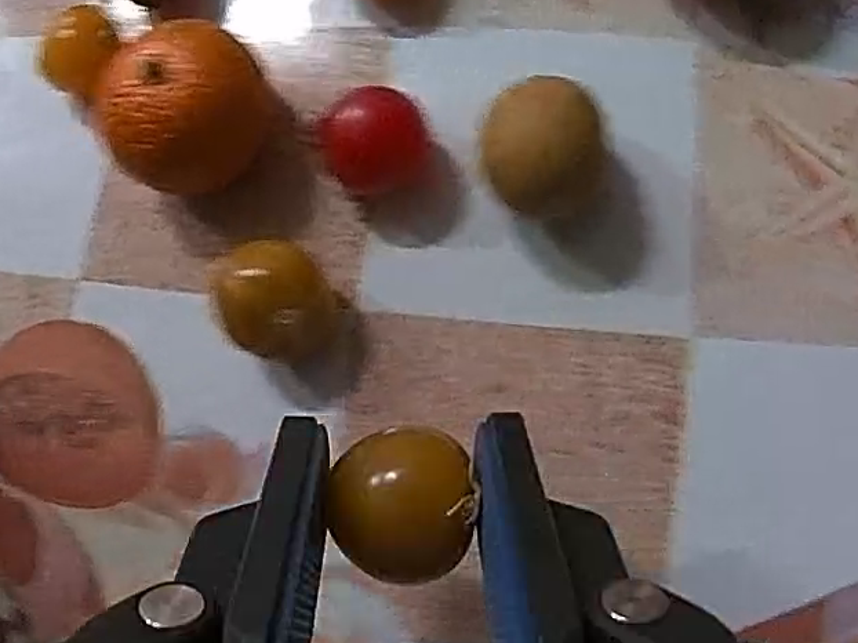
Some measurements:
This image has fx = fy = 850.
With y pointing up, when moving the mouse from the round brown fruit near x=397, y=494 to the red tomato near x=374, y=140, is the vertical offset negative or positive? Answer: positive
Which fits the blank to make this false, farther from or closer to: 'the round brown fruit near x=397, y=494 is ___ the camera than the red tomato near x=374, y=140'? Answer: farther from
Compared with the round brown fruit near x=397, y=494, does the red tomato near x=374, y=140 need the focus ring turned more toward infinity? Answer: yes
